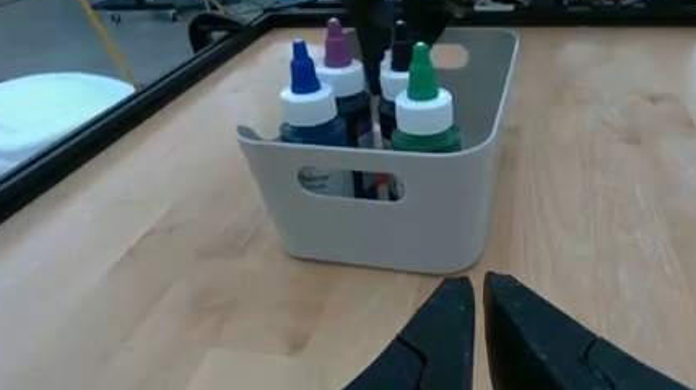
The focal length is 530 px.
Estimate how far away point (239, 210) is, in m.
0.361
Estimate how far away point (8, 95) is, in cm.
117.1
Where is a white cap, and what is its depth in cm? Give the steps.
Position in the image: (425, 116)
Endpoints: (395, 115), (452, 110)
Size in pixels = √((452 − 395)² + (115 − 110)²) = 57 px
Actual size ≈ 2.7 cm
Distance from the camera = focal length × actual size ÷ size in pixels = 530 × 2.7 ÷ 57 = 25.1 cm
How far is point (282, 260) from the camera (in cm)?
31.3
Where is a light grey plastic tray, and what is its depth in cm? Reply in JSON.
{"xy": [421, 233], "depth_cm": 27.2}
